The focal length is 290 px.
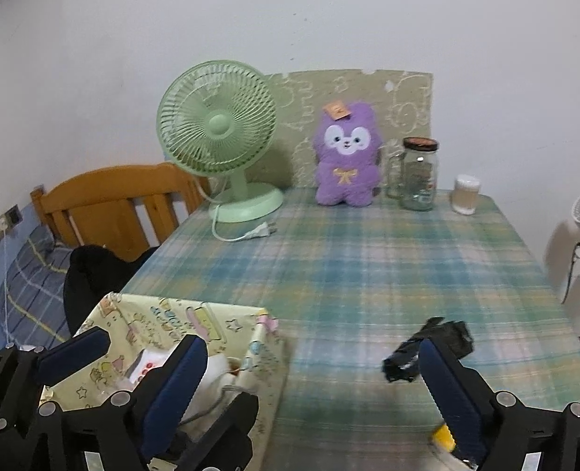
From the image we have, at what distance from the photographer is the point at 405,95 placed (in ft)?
1.77

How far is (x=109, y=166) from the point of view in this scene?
2.576 feet

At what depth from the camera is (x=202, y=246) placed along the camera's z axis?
1.726ft

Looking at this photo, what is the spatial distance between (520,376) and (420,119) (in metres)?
0.54

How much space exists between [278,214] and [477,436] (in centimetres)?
55.8

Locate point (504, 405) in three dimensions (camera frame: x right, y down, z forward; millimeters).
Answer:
(61, 48, 55)

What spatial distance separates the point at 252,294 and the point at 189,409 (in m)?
0.21

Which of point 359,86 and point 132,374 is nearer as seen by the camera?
point 132,374

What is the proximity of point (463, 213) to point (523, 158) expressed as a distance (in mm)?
259

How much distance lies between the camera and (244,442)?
85 millimetres

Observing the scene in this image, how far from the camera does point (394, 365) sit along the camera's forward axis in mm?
243

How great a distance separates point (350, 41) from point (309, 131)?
0.23 meters

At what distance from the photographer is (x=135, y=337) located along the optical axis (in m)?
0.29

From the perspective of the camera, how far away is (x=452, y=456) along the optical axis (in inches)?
6.54

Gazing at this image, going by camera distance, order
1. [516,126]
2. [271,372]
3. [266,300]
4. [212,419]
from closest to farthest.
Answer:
1. [212,419]
2. [271,372]
3. [266,300]
4. [516,126]

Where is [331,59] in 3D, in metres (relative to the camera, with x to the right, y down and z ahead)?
(0.081, -0.382, 0.536)

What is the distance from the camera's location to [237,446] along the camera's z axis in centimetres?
8.2

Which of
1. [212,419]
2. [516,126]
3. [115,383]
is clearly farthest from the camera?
[516,126]

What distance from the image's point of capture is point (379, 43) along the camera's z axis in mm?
492

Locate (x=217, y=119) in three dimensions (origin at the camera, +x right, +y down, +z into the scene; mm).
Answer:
(-121, -193, 442)

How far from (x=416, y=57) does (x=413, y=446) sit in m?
0.66

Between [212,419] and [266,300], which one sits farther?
[266,300]

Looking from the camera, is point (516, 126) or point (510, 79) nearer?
point (510, 79)
